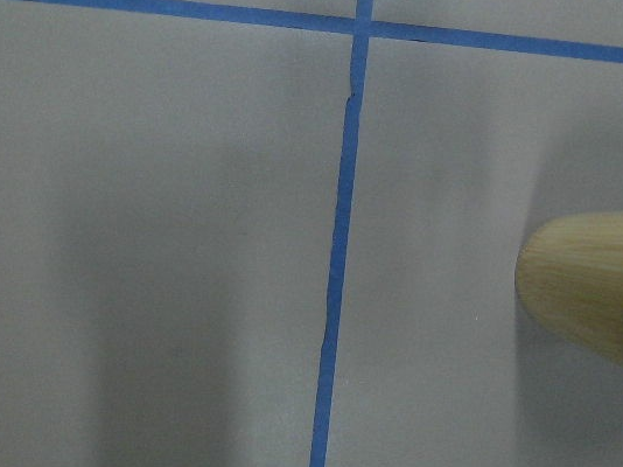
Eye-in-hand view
Query: Work out how far the spot at <76, 190> is from the camera's viewpoint. Use inches. Use a full sentence.
Result: The picture puts the spot at <76, 190> at a depth of 13.8 inches.
Query: What's the depth of the spot at <264, 341> in this frame? Use inches. Use a full sentence.
Result: From the lens, the spot at <264, 341> is about 13.9 inches away.
Query: Depth reading at the spot at <433, 302>? Use inches. Use a full sentence.
Result: The estimated depth of the spot at <433, 302> from the camera is 13.9 inches.
